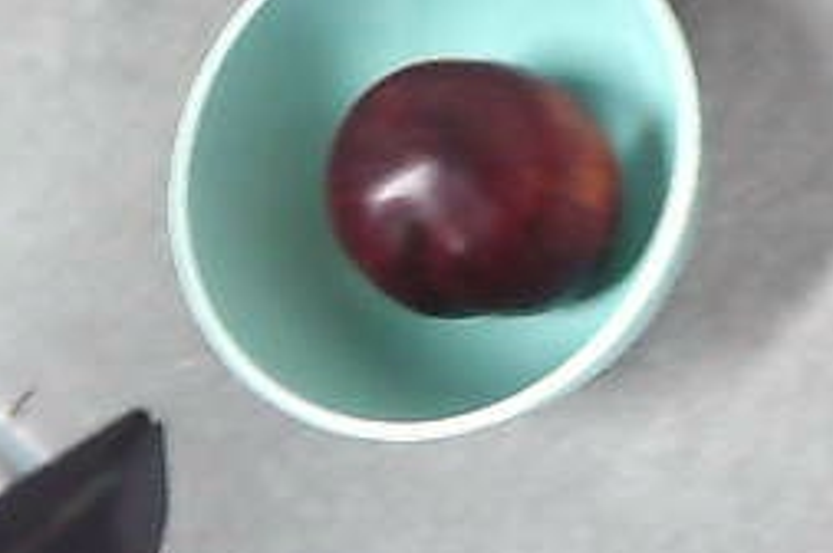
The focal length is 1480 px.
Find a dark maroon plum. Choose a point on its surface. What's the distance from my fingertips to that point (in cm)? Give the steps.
Where the fingertips would meet: pixel (581, 453), depth ≈ 12.3 cm
Dark maroon plum: pixel (472, 185), depth ≈ 30.4 cm
Forward = object depth − fingertip depth = 30.4 − 12.3 = 18.1 cm
Right of the fingertips ≈ -2.1 cm
Down from the fingertips ≈ -1.1 cm
Distance = √(forward² + right² + down²) = √(18.1² + (-2.1)² + (-1.1)²) = 18.3 cm
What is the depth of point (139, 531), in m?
0.12
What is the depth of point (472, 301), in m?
0.31
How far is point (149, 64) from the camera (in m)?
0.41
